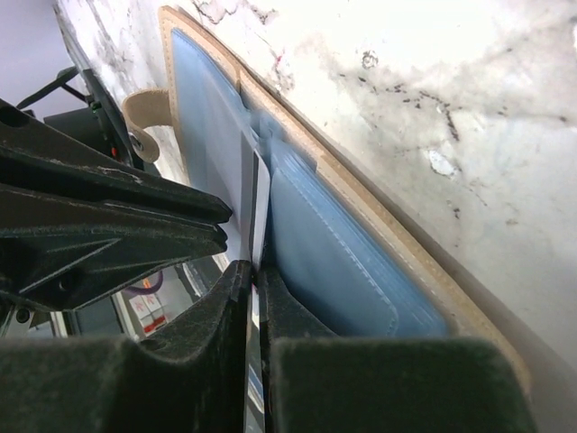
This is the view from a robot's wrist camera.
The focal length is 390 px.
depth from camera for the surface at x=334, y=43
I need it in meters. 0.080 m.
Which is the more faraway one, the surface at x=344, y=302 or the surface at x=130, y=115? The surface at x=130, y=115.
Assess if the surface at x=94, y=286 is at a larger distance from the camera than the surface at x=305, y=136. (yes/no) Yes.
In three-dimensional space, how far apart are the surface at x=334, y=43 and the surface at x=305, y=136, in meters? 0.024 m.
